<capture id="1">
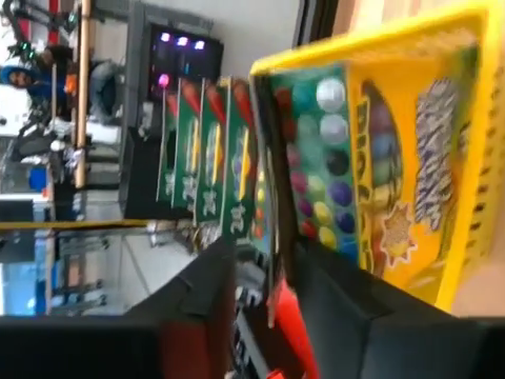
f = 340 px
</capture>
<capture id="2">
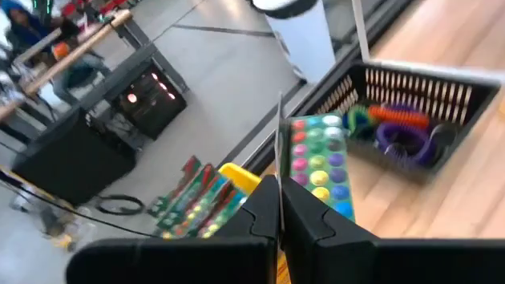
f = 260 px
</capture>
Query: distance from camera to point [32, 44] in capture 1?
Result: Looks like 2514 mm.
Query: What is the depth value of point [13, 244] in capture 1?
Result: Estimated at 2537 mm.
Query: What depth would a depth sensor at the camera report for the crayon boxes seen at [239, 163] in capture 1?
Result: Approximately 113 mm.
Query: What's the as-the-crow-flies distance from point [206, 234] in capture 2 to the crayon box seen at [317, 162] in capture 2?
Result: The distance is about 118 mm.
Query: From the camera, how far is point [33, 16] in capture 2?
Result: I'd say 2510 mm.
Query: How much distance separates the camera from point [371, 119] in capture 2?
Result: 298 mm from the camera.
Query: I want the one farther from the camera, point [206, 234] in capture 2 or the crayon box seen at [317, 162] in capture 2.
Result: I'd go with point [206, 234] in capture 2.
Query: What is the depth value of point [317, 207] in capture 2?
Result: Maybe 75 mm.
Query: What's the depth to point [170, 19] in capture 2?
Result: I'd estimate 3991 mm.
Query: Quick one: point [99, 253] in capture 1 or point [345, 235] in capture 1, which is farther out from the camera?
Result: Point [99, 253] in capture 1, I'd say.
